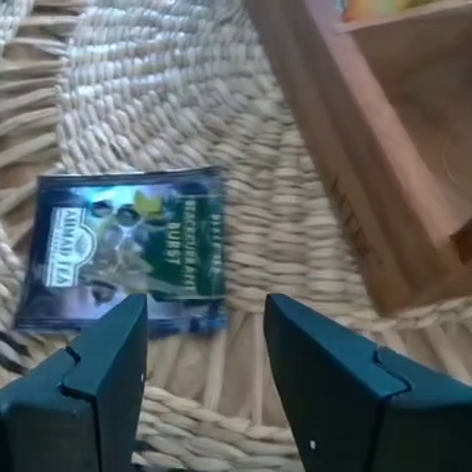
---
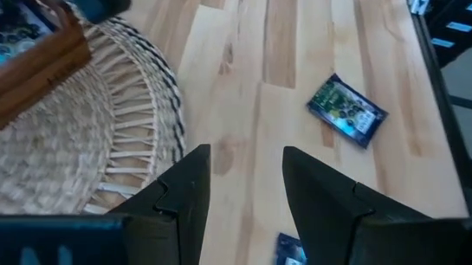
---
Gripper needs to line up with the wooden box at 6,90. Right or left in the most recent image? left
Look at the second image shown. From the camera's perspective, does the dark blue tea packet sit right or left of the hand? right
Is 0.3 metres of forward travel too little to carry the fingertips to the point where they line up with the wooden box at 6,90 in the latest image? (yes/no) no
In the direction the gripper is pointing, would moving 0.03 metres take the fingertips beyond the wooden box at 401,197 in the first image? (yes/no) yes
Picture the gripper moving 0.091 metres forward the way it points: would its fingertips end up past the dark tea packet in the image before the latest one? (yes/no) yes
